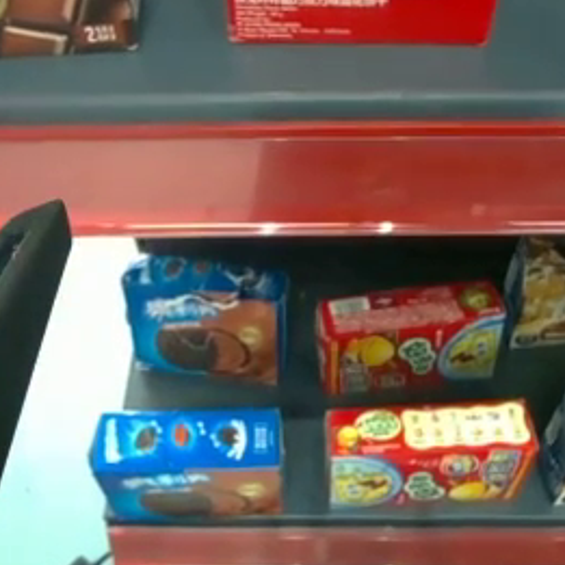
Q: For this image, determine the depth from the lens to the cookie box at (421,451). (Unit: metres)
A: I'd say 0.502 m.
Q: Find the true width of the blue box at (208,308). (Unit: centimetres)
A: Something like 13.1 cm.
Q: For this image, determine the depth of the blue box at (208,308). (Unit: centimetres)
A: That's 58.2 cm.
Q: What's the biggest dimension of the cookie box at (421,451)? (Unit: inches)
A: My estimate is 5.8 in.
